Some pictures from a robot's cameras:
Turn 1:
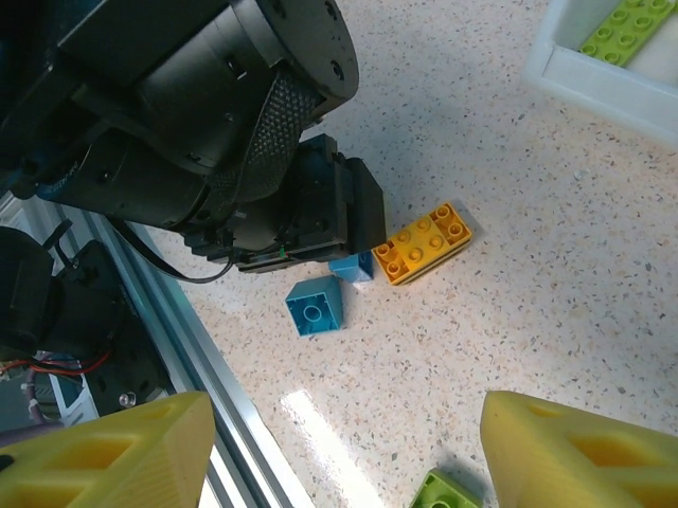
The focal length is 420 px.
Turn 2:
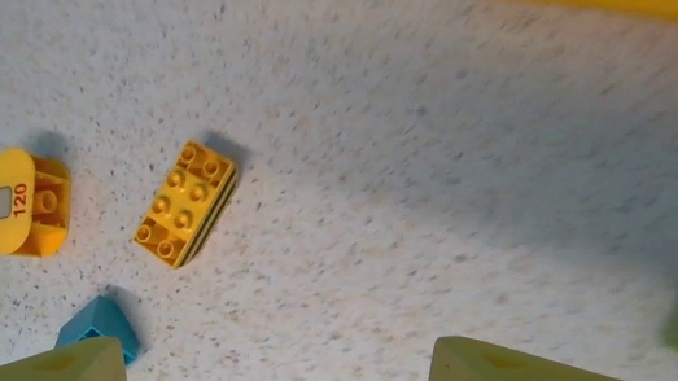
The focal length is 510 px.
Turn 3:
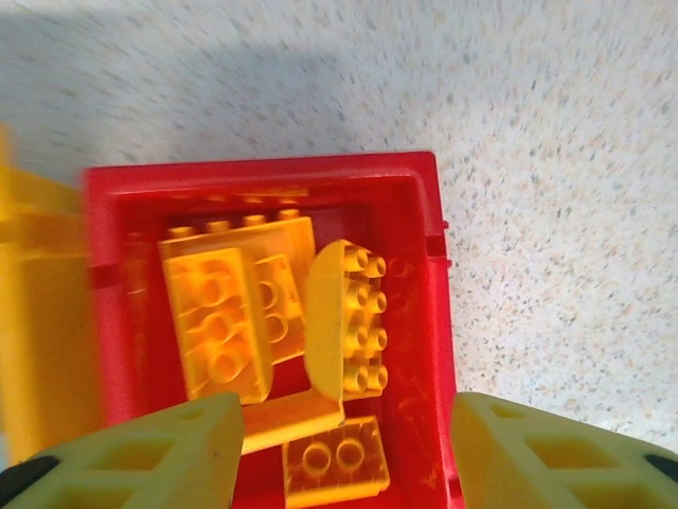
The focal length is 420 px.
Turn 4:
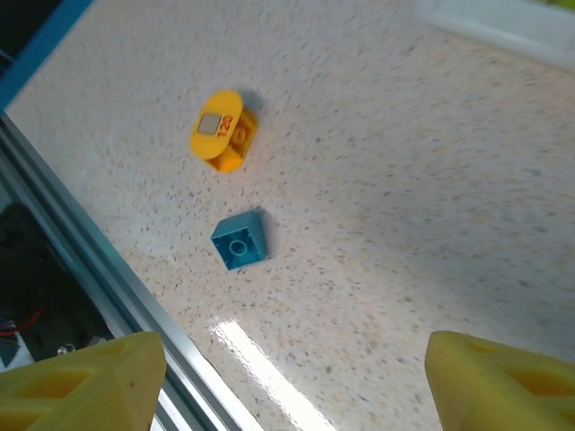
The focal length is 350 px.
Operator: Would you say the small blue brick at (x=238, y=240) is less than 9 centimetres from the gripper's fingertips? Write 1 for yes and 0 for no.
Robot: 0
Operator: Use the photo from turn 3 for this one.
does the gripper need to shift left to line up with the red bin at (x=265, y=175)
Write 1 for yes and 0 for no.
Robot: 1
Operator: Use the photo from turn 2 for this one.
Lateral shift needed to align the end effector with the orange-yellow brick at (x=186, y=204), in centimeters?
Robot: left by 4.6
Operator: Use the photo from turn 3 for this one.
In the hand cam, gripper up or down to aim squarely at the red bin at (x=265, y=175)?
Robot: up
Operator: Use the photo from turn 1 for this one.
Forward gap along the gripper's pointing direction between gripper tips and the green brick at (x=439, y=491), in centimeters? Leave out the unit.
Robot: 8.2
